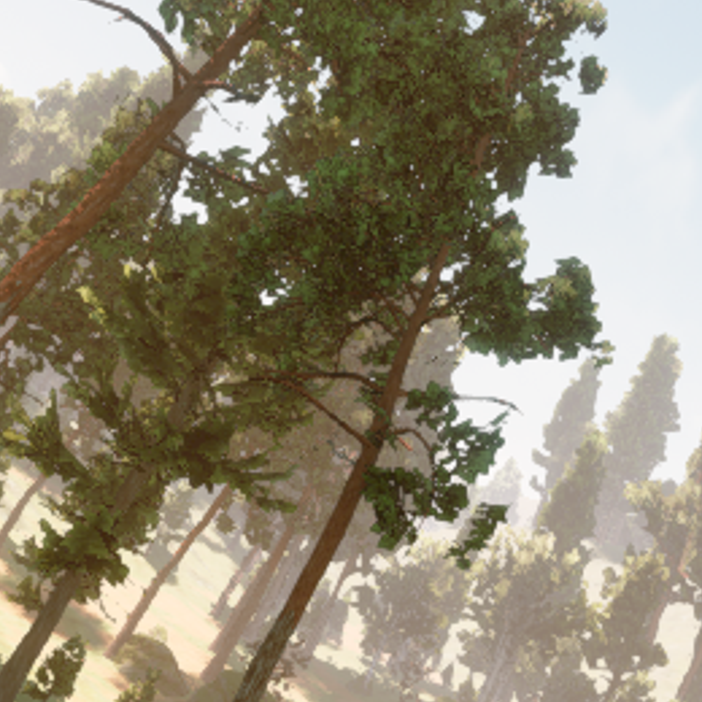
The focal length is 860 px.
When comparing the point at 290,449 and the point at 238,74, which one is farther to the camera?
the point at 290,449

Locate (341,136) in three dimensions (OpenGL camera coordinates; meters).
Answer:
(-0.11, 9.41, -37.77)

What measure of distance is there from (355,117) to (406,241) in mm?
6992

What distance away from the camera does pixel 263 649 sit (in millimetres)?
24748

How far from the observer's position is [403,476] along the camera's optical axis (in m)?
21.5

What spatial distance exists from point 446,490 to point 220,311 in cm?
1406

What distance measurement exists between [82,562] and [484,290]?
769 inches

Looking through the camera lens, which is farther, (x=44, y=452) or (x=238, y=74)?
(x=238, y=74)

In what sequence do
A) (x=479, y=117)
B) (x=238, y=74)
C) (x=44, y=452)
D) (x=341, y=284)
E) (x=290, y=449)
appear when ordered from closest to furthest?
(x=341, y=284)
(x=479, y=117)
(x=44, y=452)
(x=238, y=74)
(x=290, y=449)

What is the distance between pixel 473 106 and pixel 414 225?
5963mm

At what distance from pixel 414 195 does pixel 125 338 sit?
1533 centimetres

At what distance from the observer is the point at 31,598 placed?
139 feet

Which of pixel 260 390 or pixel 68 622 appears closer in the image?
pixel 260 390

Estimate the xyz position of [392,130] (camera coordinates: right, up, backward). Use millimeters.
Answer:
(1470, 6797, -26376)

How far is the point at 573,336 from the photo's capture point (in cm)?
2370

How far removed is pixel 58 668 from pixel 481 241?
1062 inches

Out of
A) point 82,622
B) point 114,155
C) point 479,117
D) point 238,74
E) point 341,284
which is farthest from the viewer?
point 82,622

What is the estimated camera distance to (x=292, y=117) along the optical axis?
3619 centimetres

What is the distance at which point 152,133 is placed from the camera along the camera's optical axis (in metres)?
29.3

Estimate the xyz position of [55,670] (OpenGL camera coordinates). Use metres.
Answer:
(-11.74, -13.10, -38.47)

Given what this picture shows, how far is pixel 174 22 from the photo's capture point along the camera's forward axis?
2461 centimetres

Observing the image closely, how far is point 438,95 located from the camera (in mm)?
27312

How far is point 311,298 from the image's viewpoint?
24.7 meters
